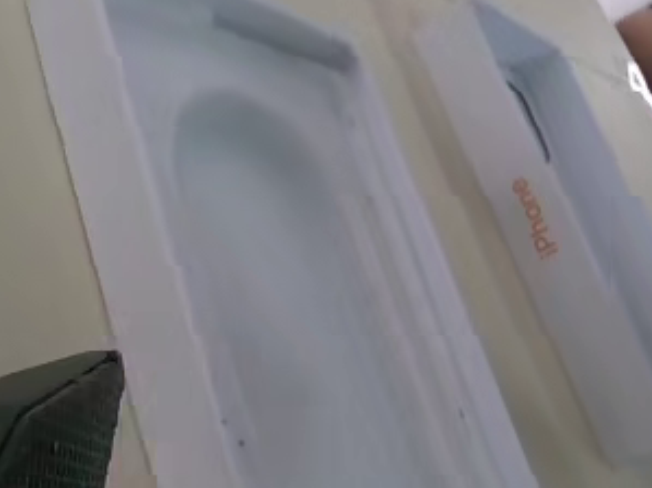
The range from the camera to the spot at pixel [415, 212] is 23.8 centimetres.
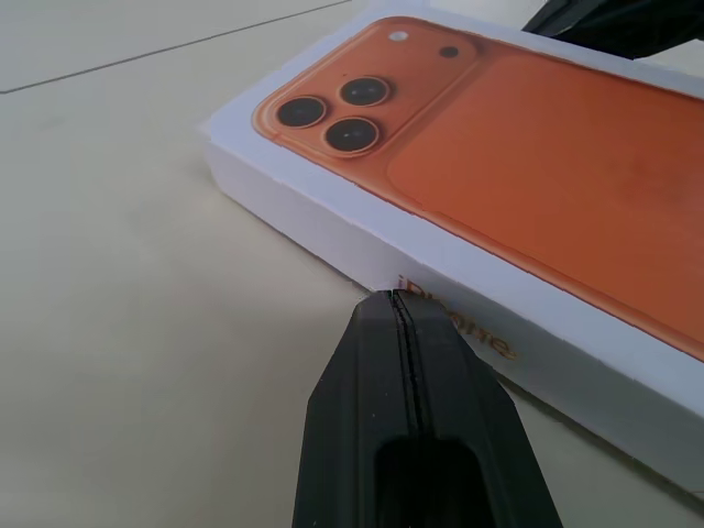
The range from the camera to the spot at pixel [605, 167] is 10.0 centimetres.
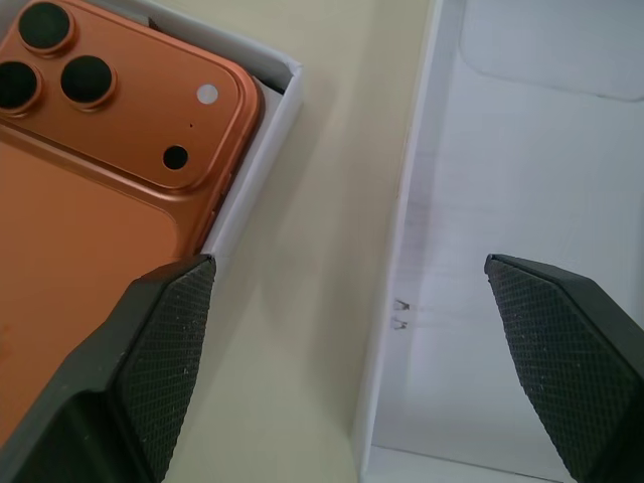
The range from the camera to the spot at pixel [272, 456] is 12.9 centimetres.
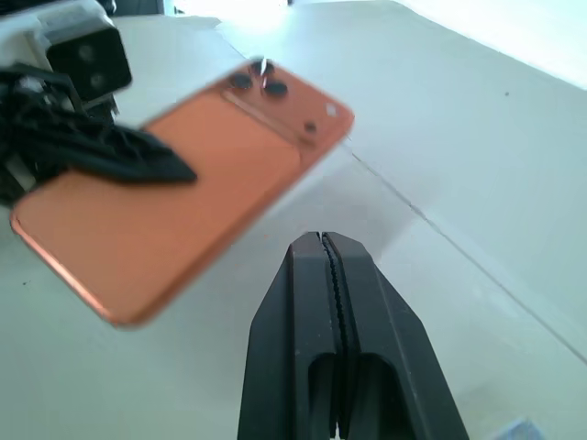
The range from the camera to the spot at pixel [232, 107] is 18.4 centimetres.
